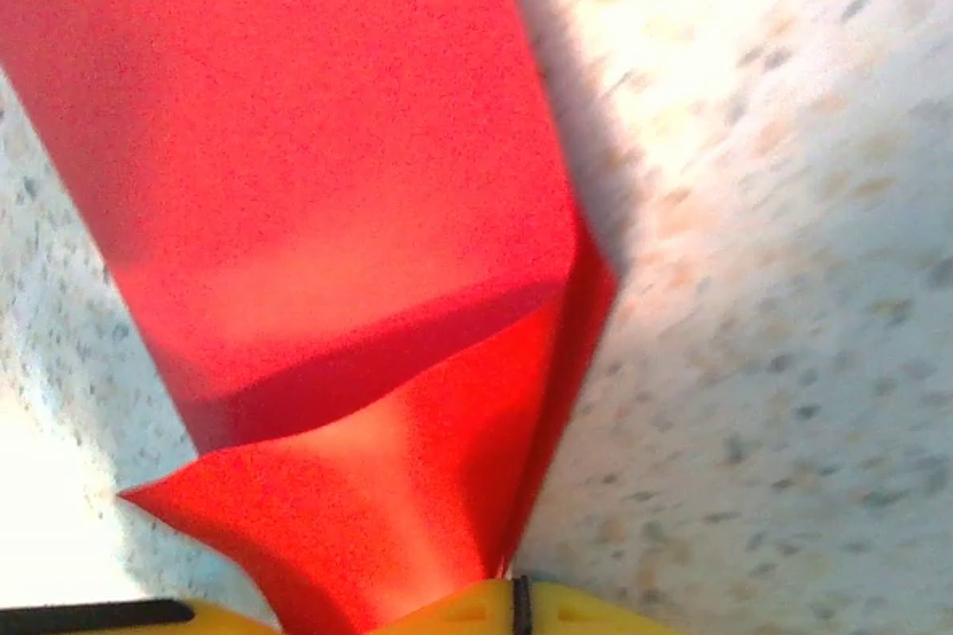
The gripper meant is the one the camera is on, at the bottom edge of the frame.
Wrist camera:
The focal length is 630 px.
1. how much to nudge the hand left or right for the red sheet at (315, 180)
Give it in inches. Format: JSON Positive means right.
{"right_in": -1.2}
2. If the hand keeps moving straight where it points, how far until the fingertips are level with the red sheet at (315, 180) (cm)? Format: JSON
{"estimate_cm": 2.6}
